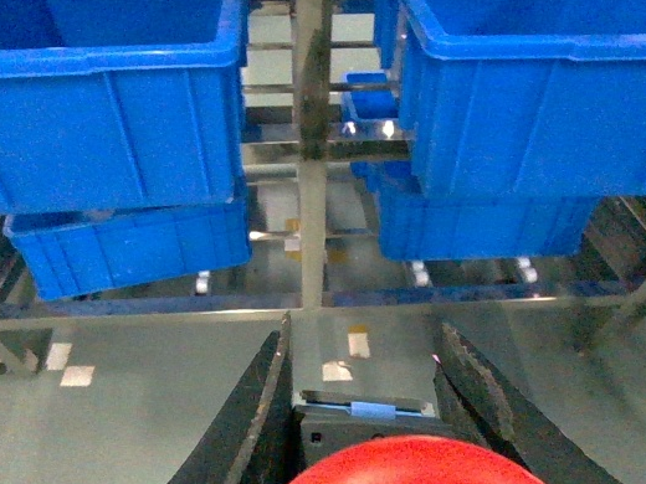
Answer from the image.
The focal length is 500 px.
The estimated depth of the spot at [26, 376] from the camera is 112.9 centimetres.
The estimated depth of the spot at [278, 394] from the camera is 8.4 centimetres.
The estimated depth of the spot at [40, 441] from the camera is 102.9 centimetres.
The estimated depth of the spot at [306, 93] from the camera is 57.9 centimetres.
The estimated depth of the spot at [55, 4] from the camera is 79.1 centimetres.
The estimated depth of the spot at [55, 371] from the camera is 114.1 centimetres.
